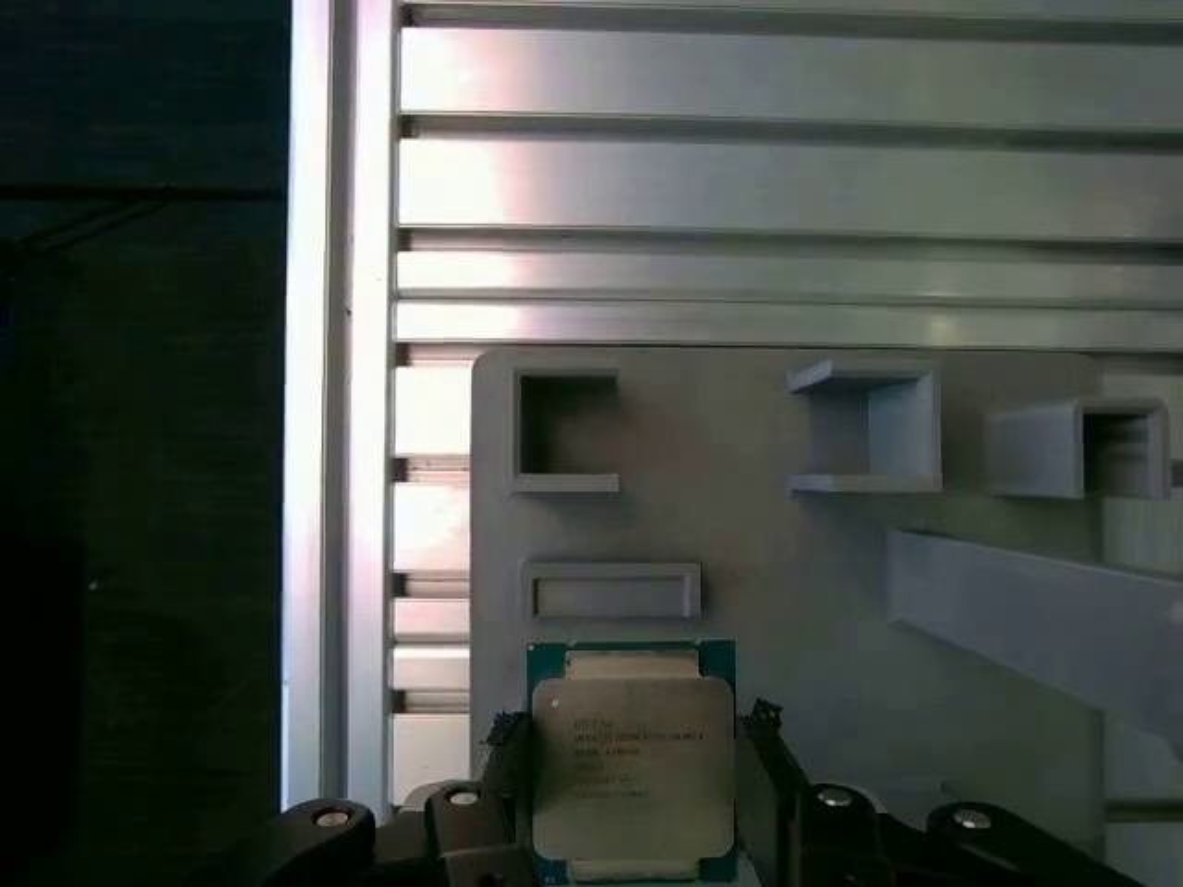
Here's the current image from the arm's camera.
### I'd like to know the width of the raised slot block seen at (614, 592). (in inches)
Around 0.7 inches, I'd say.

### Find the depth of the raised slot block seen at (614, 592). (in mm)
The depth is 233 millimeters.

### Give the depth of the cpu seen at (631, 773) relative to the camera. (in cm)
The camera is 15.0 centimeters from the cpu seen at (631, 773).

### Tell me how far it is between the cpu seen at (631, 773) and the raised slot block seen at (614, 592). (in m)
It's about 0.085 meters.

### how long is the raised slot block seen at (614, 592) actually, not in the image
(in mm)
It comes to about 53 millimeters.

